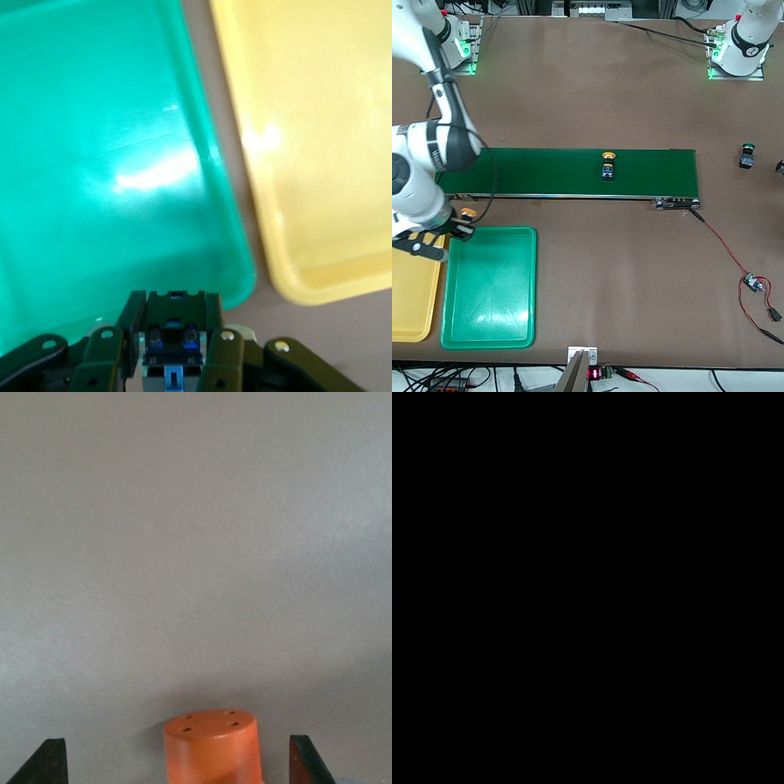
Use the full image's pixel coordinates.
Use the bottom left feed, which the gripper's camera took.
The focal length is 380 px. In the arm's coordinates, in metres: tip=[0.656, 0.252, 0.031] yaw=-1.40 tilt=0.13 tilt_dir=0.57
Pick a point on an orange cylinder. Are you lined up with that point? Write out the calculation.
Orange cylinder: at (212, 775)
Where the gripper would land: (180, 744)
Offset right in the image ~ 0.014 m
Offset up in the image ~ -0.012 m
Image right, in the arm's axes = (cos(yaw), sin(yaw)) = (cos(-1.40), sin(-1.40)) = (0.170, -0.985)
Image up, in the arm's axes = (-sin(yaw), cos(yaw)) = (0.985, 0.170)
Move = offset right * image right + offset up * image up = 0.014 * (0.170, -0.985) + (-0.012) * (0.985, 0.170) = (-0.009, -0.016) m
Goal = tip + move = (0.656, 0.252) + (-0.009, -0.016) = (0.647, 0.236) m
Distance to move = sqrt((-0.009)**2 + (-0.016)**2) = 0.018 m
Lined up (within 0.02 m)? 0.018 < 0.02, so yes
